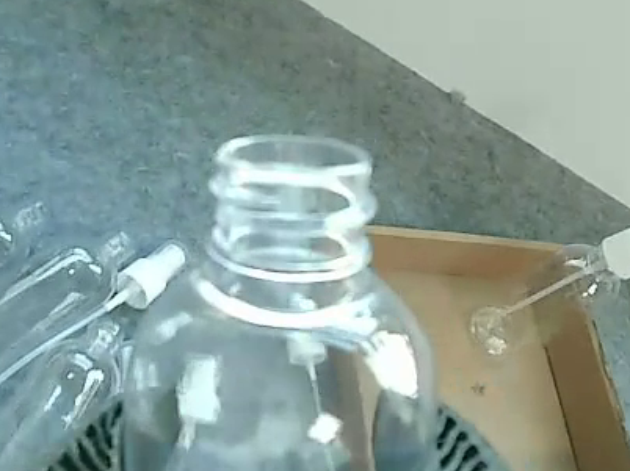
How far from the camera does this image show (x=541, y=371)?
0.450 metres

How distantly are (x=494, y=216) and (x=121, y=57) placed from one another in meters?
0.276

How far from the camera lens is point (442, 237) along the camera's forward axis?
42.5 cm

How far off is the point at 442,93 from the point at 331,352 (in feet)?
1.570

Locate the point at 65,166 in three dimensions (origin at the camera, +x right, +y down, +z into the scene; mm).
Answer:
(-147, -41, 409)

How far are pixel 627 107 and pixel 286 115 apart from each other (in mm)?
233

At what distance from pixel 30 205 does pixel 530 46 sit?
34.6 centimetres

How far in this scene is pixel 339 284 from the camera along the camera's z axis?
10.0 centimetres

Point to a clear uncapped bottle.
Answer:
[273,363]

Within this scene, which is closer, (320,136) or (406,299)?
(406,299)

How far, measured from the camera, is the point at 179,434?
0.330 feet

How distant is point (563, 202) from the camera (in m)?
0.535

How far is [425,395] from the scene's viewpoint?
0.106 metres

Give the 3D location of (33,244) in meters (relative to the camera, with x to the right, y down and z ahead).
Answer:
(-0.153, 0.005, 0.377)

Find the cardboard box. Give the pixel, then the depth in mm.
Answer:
(571, 393), 435 mm

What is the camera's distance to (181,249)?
40.7 cm

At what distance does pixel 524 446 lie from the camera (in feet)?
1.368

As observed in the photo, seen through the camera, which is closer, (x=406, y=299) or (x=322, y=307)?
(x=322, y=307)

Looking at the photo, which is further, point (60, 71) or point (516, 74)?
point (516, 74)
